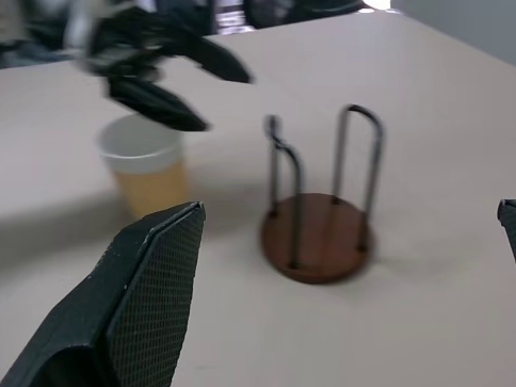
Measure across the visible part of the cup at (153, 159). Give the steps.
Physical size ~ 5.8 cm
Edge pixels: (113, 174), (181, 150)
Size in the image = sqrt((181 - 113)**2 + (174 - 150)**2) = 72 px
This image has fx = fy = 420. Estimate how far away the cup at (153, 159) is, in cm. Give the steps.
Distance = focal length * physical size / size in the image = 420 * 5.8 / 72 = 33.8 cm
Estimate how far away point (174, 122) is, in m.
0.319
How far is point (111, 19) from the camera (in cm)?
29.8
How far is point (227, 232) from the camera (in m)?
0.363
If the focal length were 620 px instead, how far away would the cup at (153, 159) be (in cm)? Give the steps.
Distance = focal length * physical size / size in the image = 620 * 5.8 / 72 = 49.9 cm
